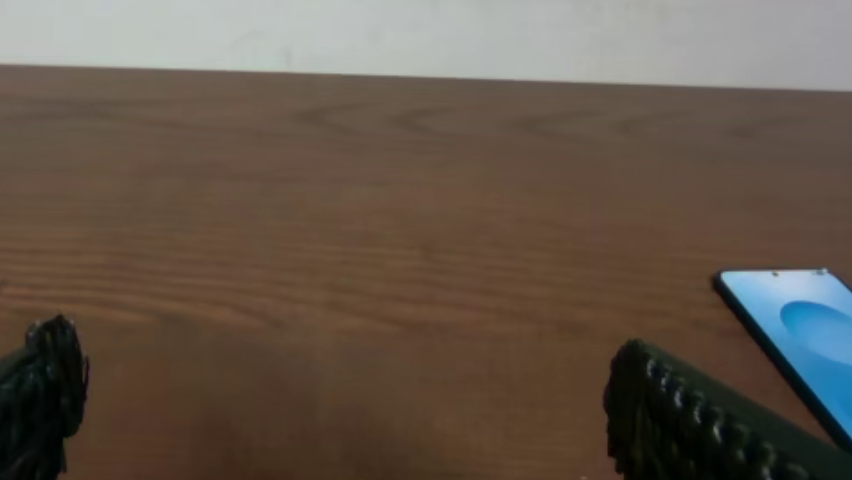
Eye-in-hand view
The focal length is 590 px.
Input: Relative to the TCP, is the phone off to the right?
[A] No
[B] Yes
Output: [B]
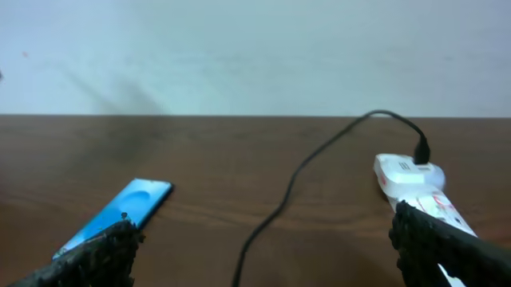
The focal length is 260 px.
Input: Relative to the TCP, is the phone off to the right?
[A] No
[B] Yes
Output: [A]
